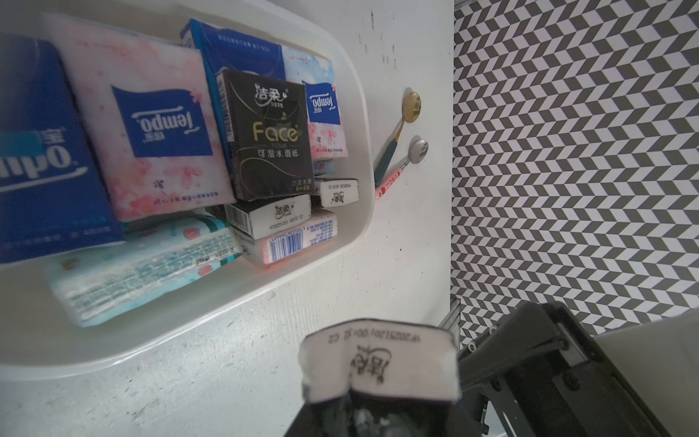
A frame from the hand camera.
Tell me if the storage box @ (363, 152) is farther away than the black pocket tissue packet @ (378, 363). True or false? True
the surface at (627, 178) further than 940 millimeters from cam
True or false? False
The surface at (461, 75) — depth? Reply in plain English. The depth is 617 millimeters.
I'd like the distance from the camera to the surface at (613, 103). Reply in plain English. It's about 469 millimeters away.
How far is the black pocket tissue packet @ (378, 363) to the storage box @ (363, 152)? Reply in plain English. Straight line: 211 millimeters.
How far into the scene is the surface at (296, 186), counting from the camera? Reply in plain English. Depth: 184 millimeters.
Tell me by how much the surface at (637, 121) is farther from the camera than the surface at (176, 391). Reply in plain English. The gap is 267 millimeters.
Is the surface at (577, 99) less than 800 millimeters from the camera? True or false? True
